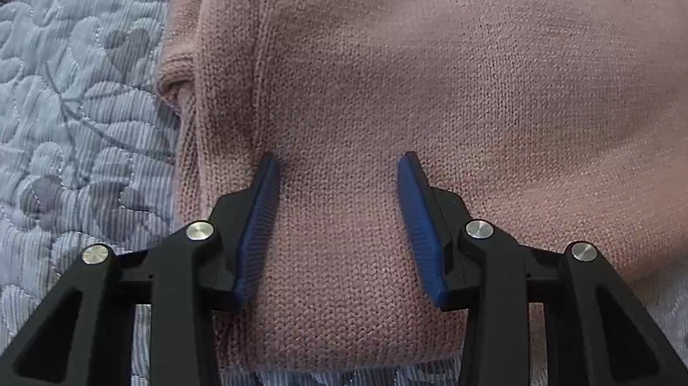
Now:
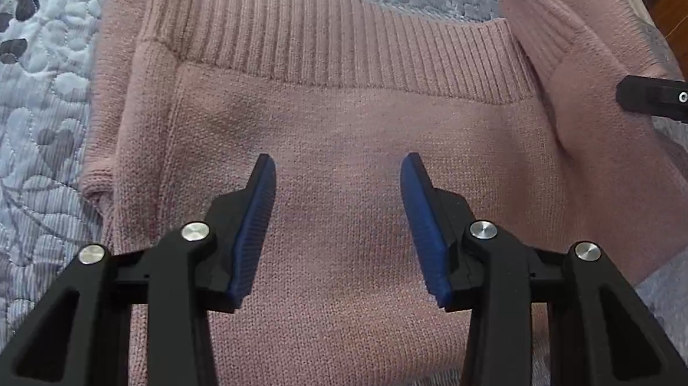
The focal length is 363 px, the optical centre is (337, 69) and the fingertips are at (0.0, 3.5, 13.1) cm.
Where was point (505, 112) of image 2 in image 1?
out of view
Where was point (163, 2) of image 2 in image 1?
out of view
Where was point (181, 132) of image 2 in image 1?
out of view
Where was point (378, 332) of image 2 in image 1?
[543, 239]
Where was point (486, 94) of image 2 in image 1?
out of view
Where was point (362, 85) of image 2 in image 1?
out of view
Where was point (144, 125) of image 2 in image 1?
out of view
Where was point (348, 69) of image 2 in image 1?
out of view
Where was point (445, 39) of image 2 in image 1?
out of view
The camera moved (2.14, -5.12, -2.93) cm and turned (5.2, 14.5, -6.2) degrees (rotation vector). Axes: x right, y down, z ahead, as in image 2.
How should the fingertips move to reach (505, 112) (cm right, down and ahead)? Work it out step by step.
Match in image 1: out of view, so can't triangulate
Estimated depth: about 23.9 cm
Right of the camera: about 12.1 cm
Down from the camera: about 3.1 cm
Offset = (right, down, depth) - fingertips = (12.1, 3.1, 23.9) - (0.0, 3.5, 13.1) = (12.1, -0.4, 10.8) cm
If I closed now, would that point be between the fingertips? no
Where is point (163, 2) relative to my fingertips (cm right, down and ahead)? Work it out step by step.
Match in image 1: out of view, so can't triangulate
Estimated depth: about 19.1 cm
Right of the camera: about -10.1 cm
Down from the camera: about -3.9 cm
Offset = (right, down, depth) - fingertips = (-10.1, -3.9, 19.1) - (0.0, 3.5, 13.1) = (-10.1, -7.4, 6.0) cm
If I closed now, would that point be between the fingertips? no
